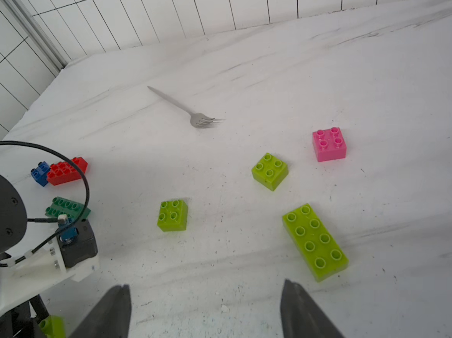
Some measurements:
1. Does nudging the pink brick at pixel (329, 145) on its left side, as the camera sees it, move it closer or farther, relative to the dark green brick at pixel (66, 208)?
Farther
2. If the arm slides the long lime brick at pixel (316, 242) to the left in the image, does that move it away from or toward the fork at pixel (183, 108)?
Toward
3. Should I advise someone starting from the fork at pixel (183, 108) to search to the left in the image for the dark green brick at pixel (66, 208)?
Yes
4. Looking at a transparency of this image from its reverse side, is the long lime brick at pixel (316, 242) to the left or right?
Left
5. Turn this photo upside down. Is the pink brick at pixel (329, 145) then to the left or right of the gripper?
Left
